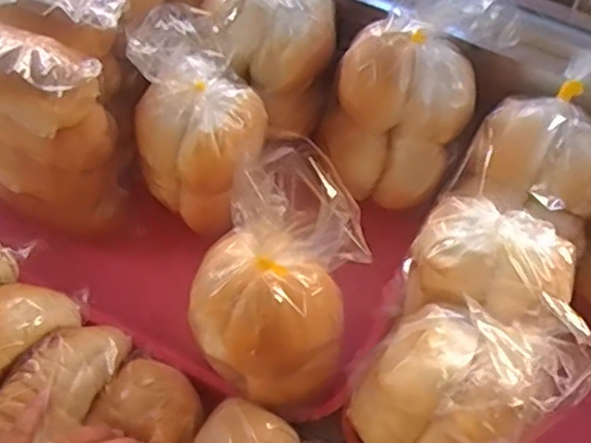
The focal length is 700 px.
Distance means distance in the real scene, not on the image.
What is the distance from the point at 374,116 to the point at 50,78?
0.236 metres

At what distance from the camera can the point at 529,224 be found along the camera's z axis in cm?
43.0

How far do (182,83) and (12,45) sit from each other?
0.387ft

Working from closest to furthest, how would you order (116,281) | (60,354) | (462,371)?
(462,371)
(60,354)
(116,281)

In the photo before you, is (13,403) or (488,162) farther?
(488,162)

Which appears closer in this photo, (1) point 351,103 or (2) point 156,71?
(2) point 156,71

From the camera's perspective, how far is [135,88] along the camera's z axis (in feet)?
1.820

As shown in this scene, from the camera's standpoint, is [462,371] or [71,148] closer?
[462,371]

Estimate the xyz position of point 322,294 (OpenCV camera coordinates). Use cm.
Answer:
(1.7, 4.6, 44.1)

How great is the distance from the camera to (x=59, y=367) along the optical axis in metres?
0.473

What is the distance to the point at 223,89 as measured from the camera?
518 mm

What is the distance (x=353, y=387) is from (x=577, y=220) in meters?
0.209

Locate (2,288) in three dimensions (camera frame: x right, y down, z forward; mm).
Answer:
(-217, 50, 507)

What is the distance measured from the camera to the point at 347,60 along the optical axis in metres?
0.541

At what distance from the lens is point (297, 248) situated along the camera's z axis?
1.328ft

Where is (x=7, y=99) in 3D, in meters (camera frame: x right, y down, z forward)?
(-0.204, -0.086, 0.493)

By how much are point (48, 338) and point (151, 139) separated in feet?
0.541

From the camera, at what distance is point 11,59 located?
472 millimetres

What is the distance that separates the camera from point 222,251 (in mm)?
448

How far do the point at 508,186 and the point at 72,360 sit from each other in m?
0.347

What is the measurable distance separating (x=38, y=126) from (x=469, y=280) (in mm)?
317

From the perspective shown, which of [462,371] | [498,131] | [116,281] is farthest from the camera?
[116,281]

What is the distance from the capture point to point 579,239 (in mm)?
538
